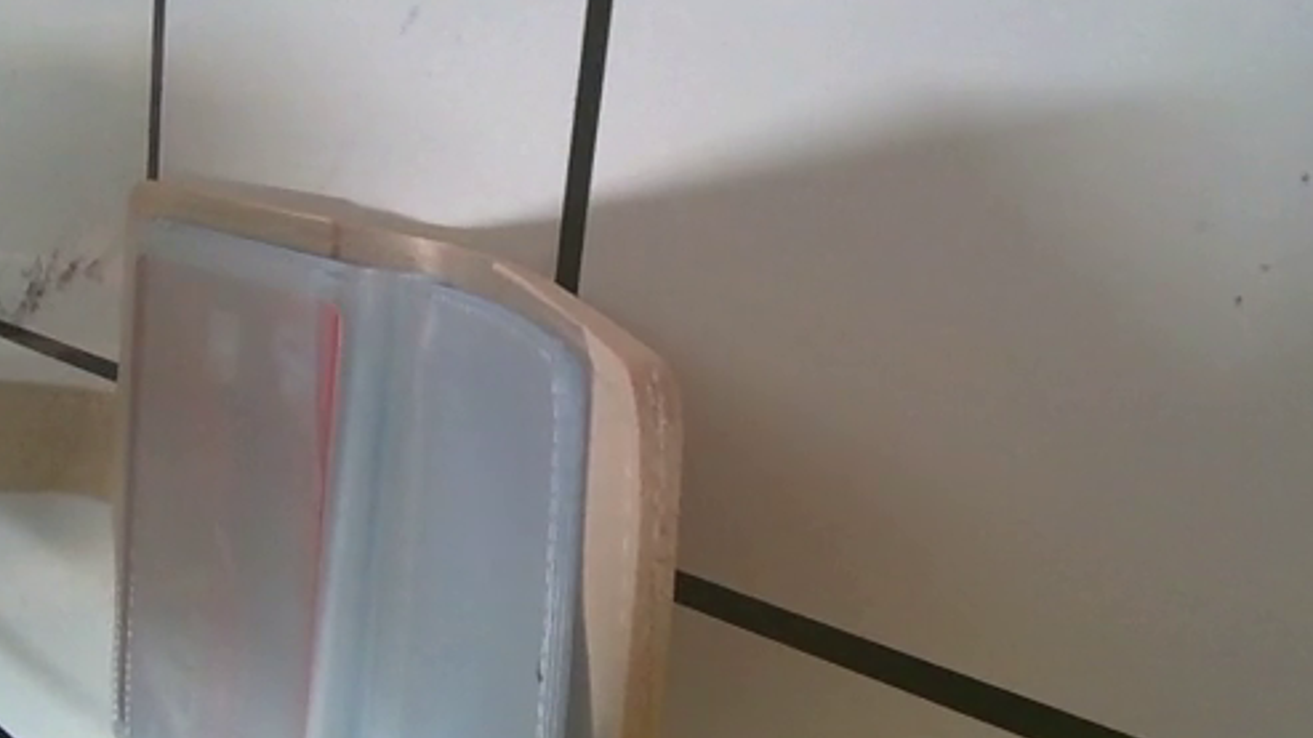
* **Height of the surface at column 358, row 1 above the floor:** 0.0 cm.
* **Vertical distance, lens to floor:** 10.1 cm.
